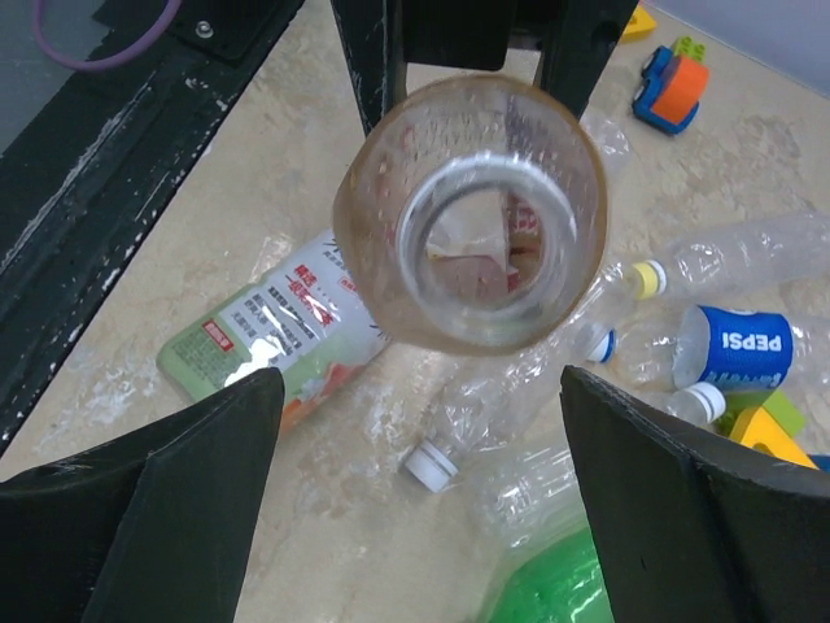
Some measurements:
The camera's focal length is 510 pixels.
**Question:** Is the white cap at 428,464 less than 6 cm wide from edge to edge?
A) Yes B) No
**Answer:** A)

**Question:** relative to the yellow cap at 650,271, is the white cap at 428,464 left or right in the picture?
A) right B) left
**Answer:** B)

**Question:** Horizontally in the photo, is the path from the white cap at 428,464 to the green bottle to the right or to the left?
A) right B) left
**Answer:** A)

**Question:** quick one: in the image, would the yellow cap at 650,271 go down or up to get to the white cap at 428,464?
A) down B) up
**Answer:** A)

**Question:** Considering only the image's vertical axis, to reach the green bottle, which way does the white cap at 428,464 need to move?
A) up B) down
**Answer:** B)

